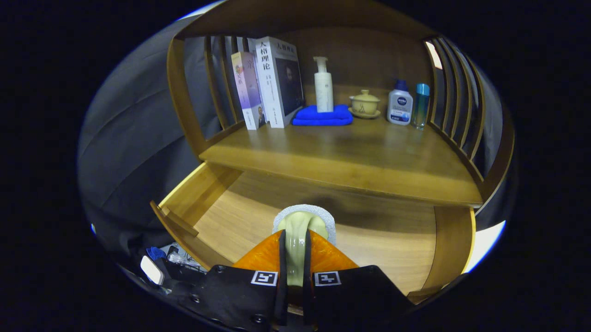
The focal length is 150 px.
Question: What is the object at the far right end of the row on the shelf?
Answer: It is a slim teal bottle.

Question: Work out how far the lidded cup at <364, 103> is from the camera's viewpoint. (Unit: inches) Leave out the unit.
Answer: 12.4

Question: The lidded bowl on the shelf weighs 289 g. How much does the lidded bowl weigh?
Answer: 289 g

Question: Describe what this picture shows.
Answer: A gripper with orange fingers reaches into an open wooden drawer, below a shelf holding books, bottles, a folded blue cloth and a small lidded bowl.

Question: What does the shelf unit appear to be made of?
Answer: The shelf unit appears to be made of wood.

